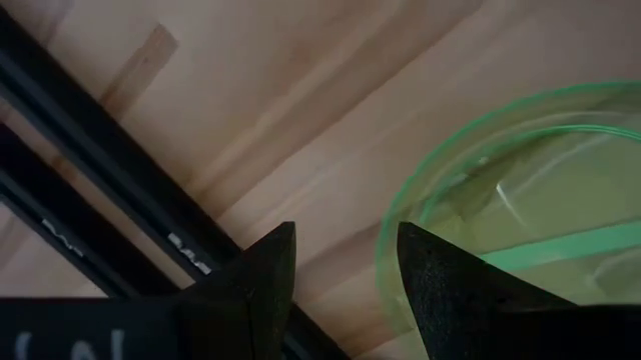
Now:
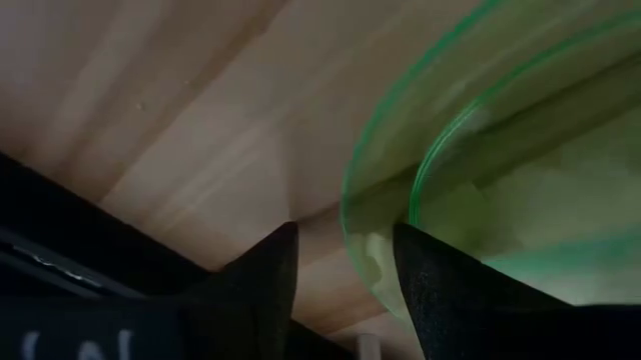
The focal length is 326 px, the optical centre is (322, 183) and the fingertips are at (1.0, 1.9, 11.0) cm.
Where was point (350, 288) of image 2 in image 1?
[378, 304]
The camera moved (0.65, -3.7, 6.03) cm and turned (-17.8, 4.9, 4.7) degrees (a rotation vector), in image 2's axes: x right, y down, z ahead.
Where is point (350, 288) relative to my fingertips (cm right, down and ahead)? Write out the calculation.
In image 1: (378, 304)
Lens distortion: small
Without the rotation = (378, 304) rotated by (17.8, -4.9, -4.7) degrees = (352, 193)
Parallax in y = 193 - 288 = -95 px
Pixels from centre = 193 - 183 = 10 px
Depth = (focal length * move down - pixels from centre * move ahead) / parallax = (326 * (-3.7) - 10 * 6.03) / (-95) = (-1206.2 - 60.3) / (-95) = -1266.5 / (-95) = 13.3 cm
Right of the camera = (x - centre x) * depth / focal length = (350 - 322) * 13.3 / 326 = 1.1 cm
Down from the camera = (y - centre y) * depth / focal length = (288 - 183) * 13.3 / 326 = 4.3 cm
From the fingertips = (right, down, depth) - fingertips = (1.1, 4.3, 13.3) - (1.0, 1.9, 11.0) = (0.1, 2.4, 2.3) cm
Is that point where the fingertips would close? no
